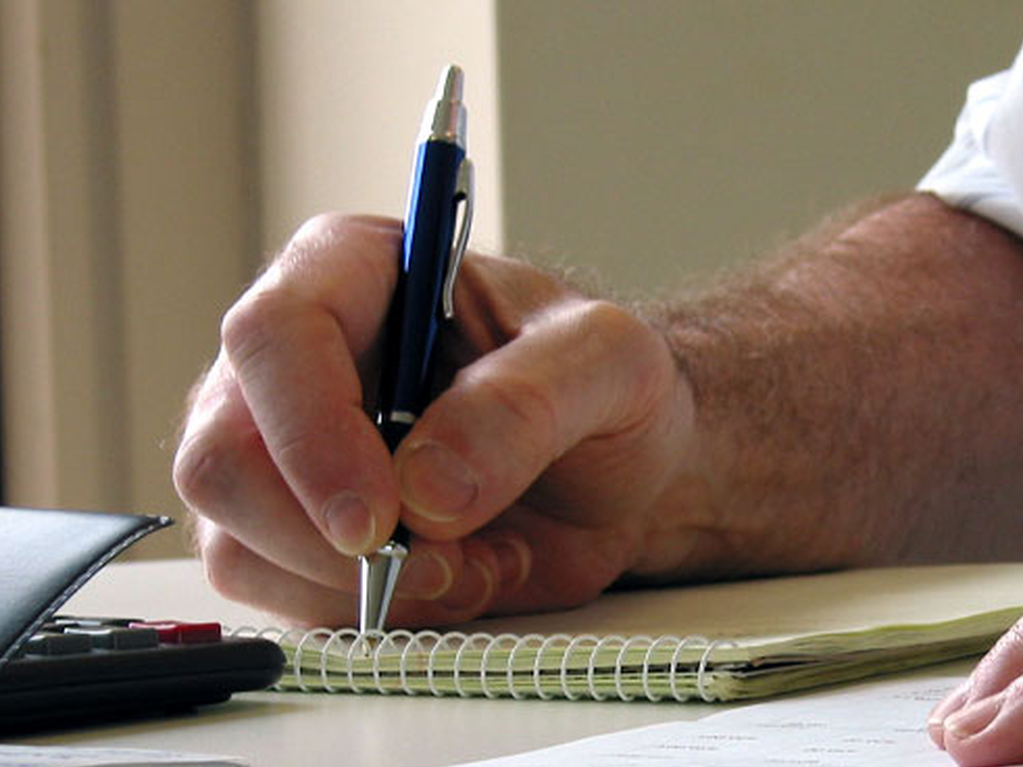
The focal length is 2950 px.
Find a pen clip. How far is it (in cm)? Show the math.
Pixel: (459, 238)
Edge pixels: (446, 319), (467, 159)
Apparent size = √((467 - 446)² + (319 - 159)²) = 161 px
Actual size ≈ 4.1 cm
Depth = focal length × actual size / apparent size = 2950 × 4.1 / 161 = 75.1 cm
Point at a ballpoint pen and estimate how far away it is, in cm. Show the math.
Pixel: (417, 311)
Edge pixels: (367, 636), (455, 65)
Apparent size = √((455 - 367)² + (636 - 65)²) = 578 px
Actual size ≈ 14.6 cm
Depth = focal length × actual size / apparent size = 2950 × 14.6 / 578 = 74.5 cm
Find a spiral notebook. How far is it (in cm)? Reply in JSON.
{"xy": [686, 638], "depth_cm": 64.7}
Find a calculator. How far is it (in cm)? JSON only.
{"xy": [117, 676], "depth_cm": 60.3}
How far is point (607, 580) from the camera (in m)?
0.806
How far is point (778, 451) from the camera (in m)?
0.887
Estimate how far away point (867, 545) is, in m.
0.916
